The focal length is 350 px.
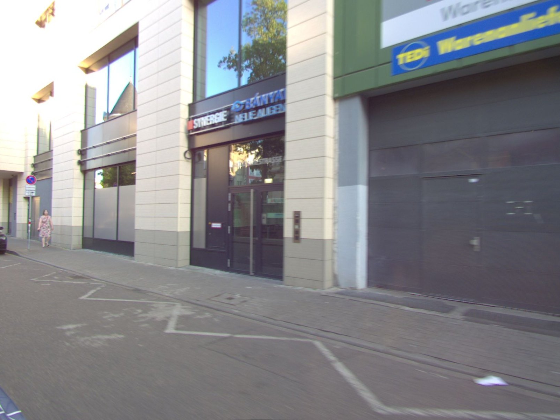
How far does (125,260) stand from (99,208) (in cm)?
374

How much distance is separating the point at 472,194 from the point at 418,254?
1422mm

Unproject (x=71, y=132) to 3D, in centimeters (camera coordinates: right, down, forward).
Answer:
(-971, -351, 1575)

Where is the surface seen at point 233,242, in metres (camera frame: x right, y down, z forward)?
(-1.31, 0.89, 9.72)

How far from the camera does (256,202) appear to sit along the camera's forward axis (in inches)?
360

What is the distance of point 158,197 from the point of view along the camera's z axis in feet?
36.5

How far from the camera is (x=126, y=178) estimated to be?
35147 millimetres

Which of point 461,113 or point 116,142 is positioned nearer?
point 461,113

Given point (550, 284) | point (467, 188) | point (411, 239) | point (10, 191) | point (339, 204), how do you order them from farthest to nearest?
1. point (10, 191)
2. point (339, 204)
3. point (411, 239)
4. point (467, 188)
5. point (550, 284)

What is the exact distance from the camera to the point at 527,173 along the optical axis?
584 centimetres

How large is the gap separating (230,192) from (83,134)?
10.2 metres

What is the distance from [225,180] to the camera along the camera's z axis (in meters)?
9.88

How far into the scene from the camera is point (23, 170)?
2007 centimetres

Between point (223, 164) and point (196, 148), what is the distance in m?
1.35

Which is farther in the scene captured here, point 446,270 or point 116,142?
point 116,142

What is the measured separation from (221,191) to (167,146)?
248 cm

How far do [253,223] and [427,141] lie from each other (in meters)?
4.42

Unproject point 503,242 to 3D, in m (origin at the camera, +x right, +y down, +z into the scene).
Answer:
(3.73, 0.52, 6.04)

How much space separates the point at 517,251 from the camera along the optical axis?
233 inches

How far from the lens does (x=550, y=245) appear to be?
18.6 feet

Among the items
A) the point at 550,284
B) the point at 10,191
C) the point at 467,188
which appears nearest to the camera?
the point at 550,284

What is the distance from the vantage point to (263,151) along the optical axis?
1058 inches

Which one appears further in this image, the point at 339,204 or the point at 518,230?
the point at 339,204
